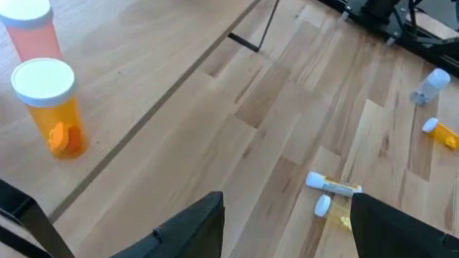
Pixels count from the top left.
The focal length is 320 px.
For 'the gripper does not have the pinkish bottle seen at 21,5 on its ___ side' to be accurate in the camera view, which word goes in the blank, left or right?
right
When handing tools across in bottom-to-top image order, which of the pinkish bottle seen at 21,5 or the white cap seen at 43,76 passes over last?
the pinkish bottle
